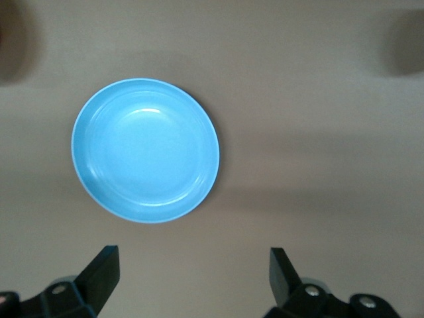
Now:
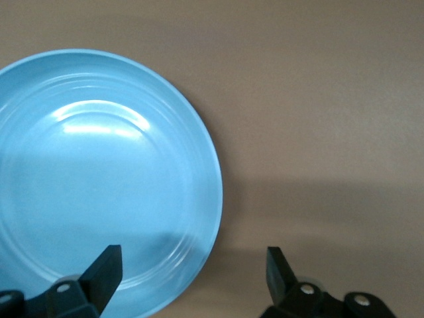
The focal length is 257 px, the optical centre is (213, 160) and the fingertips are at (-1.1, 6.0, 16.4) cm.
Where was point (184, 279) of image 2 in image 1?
[205, 191]
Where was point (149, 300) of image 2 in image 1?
[189, 203]
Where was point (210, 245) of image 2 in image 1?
[216, 174]
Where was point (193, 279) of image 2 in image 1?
[208, 191]
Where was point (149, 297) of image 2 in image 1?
[189, 202]
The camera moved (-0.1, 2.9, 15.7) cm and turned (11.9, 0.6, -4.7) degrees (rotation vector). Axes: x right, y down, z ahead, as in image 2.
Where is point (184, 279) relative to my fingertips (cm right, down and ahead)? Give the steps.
Match in image 1: (205, 191)
Lens distortion: small, but there's too little parallax to triangulate reliably
Estimated depth ~ 18.8 cm
Right of the camera = (x - centre x) * depth / focal length = (184 - 213) * 18.8 / 257 = -2.1 cm
Down from the camera = (y - centre y) * depth / focal length = (279 - 160) * 18.8 / 257 = 8.7 cm
Offset = (right, down, depth) - fingertips = (-2.1, 8.7, 18.8) - (-1.1, 6.0, 16.4) = (-1.0, 2.7, 2.4) cm
Between the fingers? no
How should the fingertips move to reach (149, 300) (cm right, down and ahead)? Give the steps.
Match in image 1: (189, 203)
Lens distortion: small
Without the rotation = (189, 203) rotated by (-11.9, -0.6, 4.7) degrees = (179, 258)
Parallax in y = 258 - 300 = -42 px
Pixels from centre = 258 - 160 = 98 px
Depth = (focal length * move down - pixels from centre * move ahead) / parallax = (257 * 2.9 - 98 * 15.7) / (-42) = (745.3 - 1538.6) / (-42) = -793.3 / (-42) = 18.9 cm
Right of the camera = (x - centre x) * depth / focal length = (149 - 213) * 18.9 / 257 = -4.7 cm
Down from the camera = (y - centre y) * depth / focal length = (300 - 160) * 18.9 / 257 = 10.3 cm
Offset = (right, down, depth) - fingertips = (-4.7, 10.3, 18.9) - (-1.1, 6.0, 16.4) = (-3.6, 4.3, 2.5) cm
Between the fingers? no
